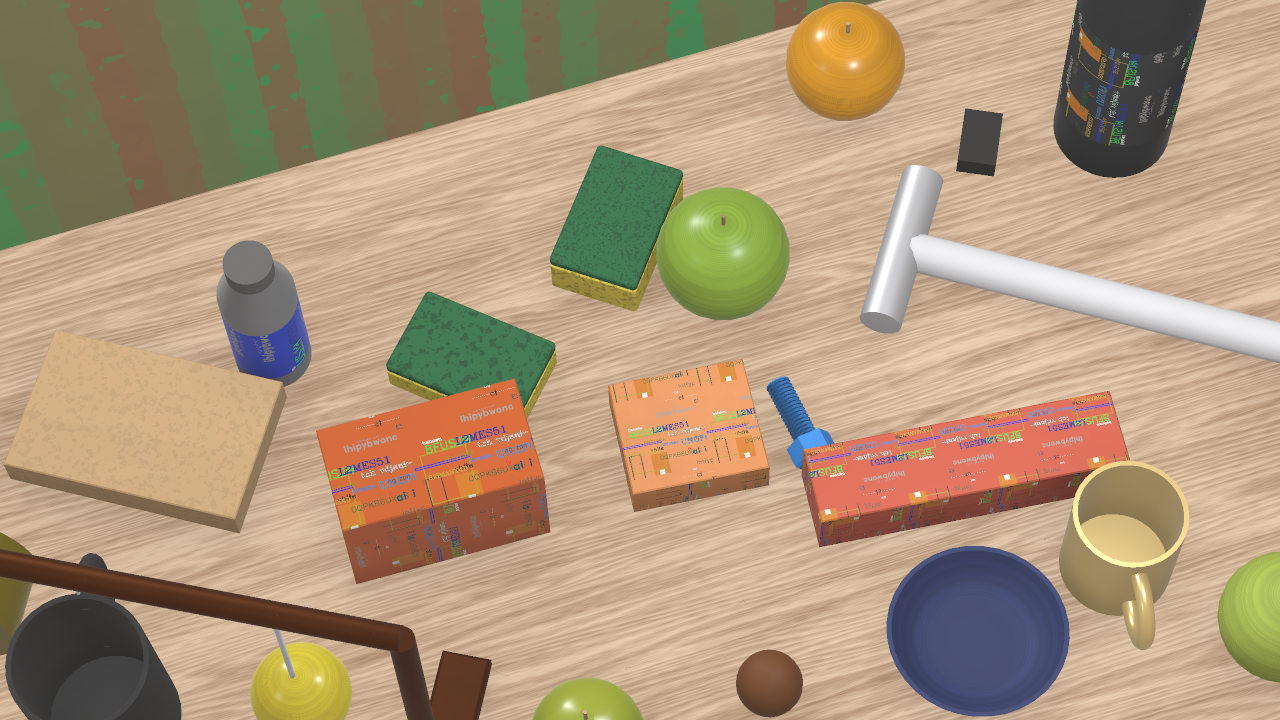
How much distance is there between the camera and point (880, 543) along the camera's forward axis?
73.78 inches

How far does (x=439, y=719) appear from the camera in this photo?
1816mm

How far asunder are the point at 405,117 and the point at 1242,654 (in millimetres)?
876

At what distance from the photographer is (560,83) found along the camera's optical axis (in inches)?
94.98

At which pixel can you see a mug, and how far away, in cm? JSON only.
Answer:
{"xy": [1124, 543], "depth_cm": 186.7}

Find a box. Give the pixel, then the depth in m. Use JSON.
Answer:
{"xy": [435, 480], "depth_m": 1.807}

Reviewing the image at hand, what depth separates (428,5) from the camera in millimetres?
2258

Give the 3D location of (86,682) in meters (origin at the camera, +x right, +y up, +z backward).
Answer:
(-0.313, -0.182, -1.731)

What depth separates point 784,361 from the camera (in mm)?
1930

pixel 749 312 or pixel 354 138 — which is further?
pixel 354 138

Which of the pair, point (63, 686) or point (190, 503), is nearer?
point (63, 686)

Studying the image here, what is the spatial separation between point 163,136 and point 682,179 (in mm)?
519

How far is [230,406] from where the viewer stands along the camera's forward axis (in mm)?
1897

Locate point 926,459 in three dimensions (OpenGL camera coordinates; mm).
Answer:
(174, -60, -1855)

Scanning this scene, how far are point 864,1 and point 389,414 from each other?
2.536 ft

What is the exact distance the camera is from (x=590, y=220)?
1.936m

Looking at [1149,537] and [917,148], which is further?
[917,148]

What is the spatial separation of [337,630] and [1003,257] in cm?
55.6

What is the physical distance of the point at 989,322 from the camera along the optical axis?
194.0cm
